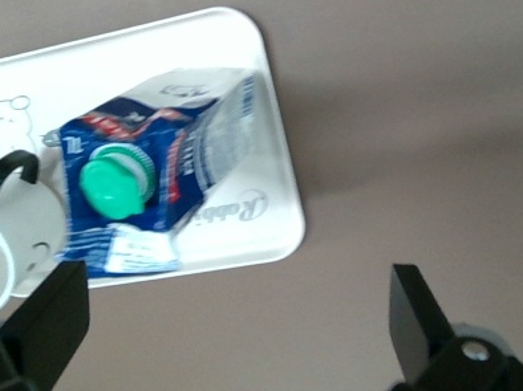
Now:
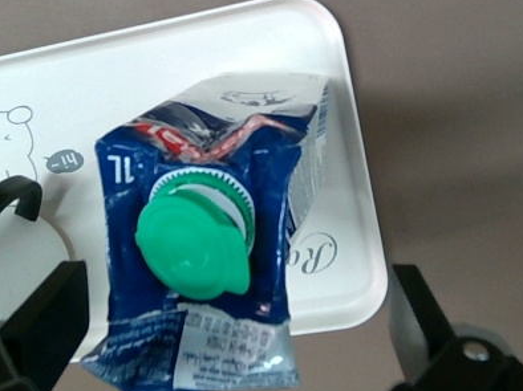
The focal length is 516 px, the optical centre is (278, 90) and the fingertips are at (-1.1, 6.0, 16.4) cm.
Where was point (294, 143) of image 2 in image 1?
[175, 128]
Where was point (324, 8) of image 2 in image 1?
[247, 17]
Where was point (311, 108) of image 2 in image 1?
[211, 100]
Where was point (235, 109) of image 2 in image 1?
[166, 100]
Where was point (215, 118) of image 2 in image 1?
[148, 108]
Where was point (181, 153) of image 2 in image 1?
[111, 134]
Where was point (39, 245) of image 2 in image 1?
[38, 202]
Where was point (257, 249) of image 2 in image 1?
[157, 191]
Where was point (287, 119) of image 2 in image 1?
[185, 110]
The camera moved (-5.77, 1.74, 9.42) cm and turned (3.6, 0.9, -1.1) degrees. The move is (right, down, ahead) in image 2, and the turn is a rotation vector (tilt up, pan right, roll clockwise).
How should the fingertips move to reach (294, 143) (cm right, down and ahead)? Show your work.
In image 1: (175, 128)
Lens distortion: small
With the camera's turn undone = (175, 128) rotated by (-3.6, -0.9, 1.1) degrees = (165, 159)
Shift in x = 165 − 294 = -129 px
Pixels from centre = 165 − 278 = -113 px
Depth = (focal length × move right − pixels from centre × move ahead) / shift = (516 × (-5.77) − (-113) × 9.42) / (-129) = (-2977.32 − (-1064.46)) / (-129) = -1912.86 / (-129) = 14.8 cm
Right of the camera = (x − centre x) × depth / focal length = (294 − 278) × 14.8 / 516 = 0.5 cm
Down from the camera = (y − centre y) × depth / focal length = (143 − 90) × 14.8 / 516 = 1.5 cm
From the fingertips = (right, down, depth) − fingertips = (0.5, 1.5, 14.8) − (-1.1, 6.0, 16.4) = (1.6, -4.5, -1.6) cm
Between the fingers? no
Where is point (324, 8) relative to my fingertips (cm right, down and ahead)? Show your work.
In image 1: (247, 17)
Lens distortion: small
With the camera's turn undone = (247, 17) rotated by (-3.6, -0.9, 1.1) degrees = (240, 49)
Shift in x = 240 − 324 = -84 px
Pixels from centre = 240 − 278 = -38 px
Depth = (focal length × move right − pixels from centre × move ahead) / shift = (516 × (-5.77) − (-38) × 9.42) / (-84) = (-2977.32 − (-357.96)) / (-84) = -2619.36 / (-84) = 31.2 cm
Right of the camera = (x − centre x) × depth / focal length = (324 − 278) × 31.2 / 516 = 2.8 cm
Down from the camera = (y − centre y) × depth / focal length = (8 − 90) × 31.2 / 516 = -5.0 cm
From the fingertips = (right, down, depth) − fingertips = (2.8, -5.0, 31.2) − (-1.1, 6.0, 16.4) = (3.9, -11.0, 14.8) cm
Between the fingers? no
